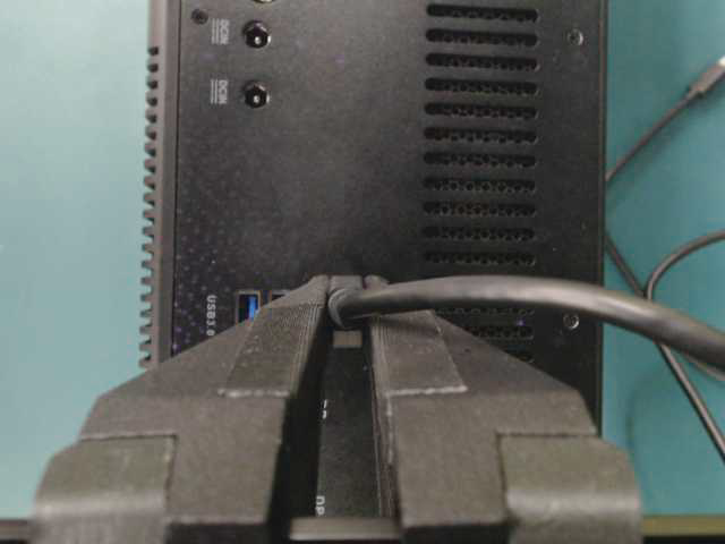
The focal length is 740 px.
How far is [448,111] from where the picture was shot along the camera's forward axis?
0.20 meters

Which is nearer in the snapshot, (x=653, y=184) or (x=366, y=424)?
(x=366, y=424)

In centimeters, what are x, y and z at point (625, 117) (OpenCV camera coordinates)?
(18.0, -10.9, 44.7)

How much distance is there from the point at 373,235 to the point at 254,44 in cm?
6.1

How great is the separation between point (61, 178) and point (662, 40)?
1.230 ft

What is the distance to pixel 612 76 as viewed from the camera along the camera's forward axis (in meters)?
0.45

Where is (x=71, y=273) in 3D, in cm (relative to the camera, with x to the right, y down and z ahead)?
(-15.1, -1.1, 41.4)

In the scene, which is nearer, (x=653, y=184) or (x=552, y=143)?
(x=552, y=143)

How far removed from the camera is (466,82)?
0.20 meters

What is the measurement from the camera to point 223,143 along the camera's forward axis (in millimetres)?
193

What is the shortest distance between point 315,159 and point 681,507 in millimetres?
368

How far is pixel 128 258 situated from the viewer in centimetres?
42.1

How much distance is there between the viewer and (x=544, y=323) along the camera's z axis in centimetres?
19.9

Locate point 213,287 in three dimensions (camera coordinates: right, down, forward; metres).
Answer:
(-0.033, -0.001, 0.192)

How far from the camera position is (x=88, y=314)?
415mm

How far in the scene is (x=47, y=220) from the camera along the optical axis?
0.41 metres

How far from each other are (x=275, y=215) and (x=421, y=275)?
4.3cm

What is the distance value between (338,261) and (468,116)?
54mm

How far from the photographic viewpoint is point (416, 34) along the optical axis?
0.20 m

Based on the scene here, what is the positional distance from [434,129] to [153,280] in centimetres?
8.6
